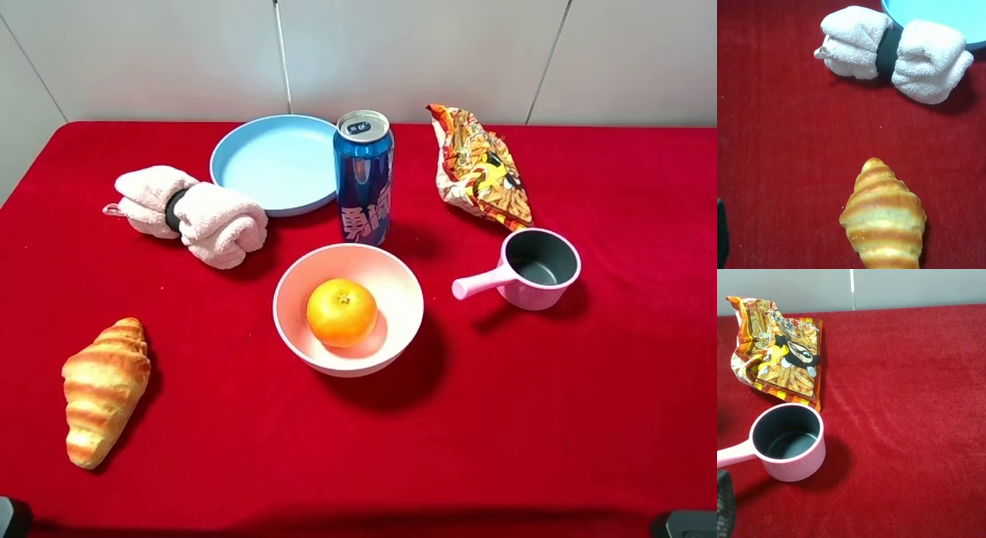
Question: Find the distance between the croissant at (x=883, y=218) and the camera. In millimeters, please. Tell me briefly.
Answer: The scene depth at the croissant at (x=883, y=218) is 326 millimeters.

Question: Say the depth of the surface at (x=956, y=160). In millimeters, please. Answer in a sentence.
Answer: In this image, the depth of the surface at (x=956, y=160) is roughly 414 millimeters.

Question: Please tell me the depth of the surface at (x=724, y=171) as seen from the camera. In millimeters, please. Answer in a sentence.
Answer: Seen from the camera, the surface at (x=724, y=171) lies at a depth of 400 millimeters.

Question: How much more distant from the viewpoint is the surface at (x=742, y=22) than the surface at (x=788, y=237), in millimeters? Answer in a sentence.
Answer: Subtracting the depth of the surface at (x=788, y=237) from that of the surface at (x=742, y=22) gives 171 millimeters.

